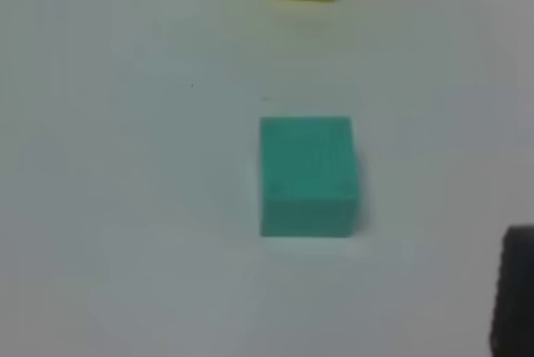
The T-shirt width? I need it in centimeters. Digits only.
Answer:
No T-shirt in this image
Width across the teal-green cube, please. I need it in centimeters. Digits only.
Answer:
4.3
